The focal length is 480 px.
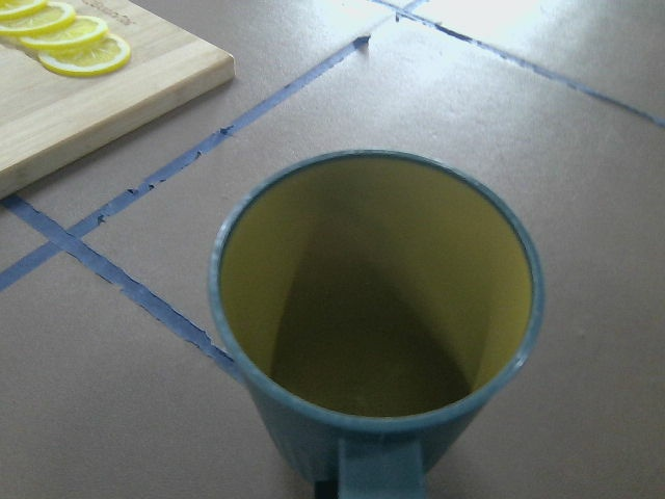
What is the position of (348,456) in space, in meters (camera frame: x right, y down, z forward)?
(0.003, 0.044, 0.104)

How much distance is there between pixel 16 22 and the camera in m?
0.343

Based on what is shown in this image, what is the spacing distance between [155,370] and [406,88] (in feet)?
0.965

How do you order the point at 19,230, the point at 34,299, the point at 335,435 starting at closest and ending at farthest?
the point at 335,435
the point at 34,299
the point at 19,230

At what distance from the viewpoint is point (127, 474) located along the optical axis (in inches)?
7.35

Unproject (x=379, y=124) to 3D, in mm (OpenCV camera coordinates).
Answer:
(35, -95, 358)

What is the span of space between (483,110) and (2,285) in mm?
346

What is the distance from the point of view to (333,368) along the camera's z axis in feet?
0.666

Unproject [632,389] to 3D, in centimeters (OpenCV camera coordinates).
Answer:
(14.9, 6.8, 24.0)

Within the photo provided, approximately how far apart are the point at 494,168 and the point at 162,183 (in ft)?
0.730

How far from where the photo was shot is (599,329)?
26.2cm

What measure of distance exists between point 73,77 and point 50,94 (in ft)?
0.073

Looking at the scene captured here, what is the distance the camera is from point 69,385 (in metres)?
0.206

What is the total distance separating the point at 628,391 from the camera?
23.9 cm

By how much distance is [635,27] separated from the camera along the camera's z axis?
0.545 m

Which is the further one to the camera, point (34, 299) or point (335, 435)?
point (34, 299)

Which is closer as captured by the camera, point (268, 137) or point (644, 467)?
point (644, 467)

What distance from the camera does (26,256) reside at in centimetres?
24.4

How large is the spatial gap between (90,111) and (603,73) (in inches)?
17.61

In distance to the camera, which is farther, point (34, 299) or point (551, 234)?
point (551, 234)

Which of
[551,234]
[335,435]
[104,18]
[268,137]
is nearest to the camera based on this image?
[335,435]

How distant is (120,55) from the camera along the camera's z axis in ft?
1.106

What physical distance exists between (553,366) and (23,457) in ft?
0.782
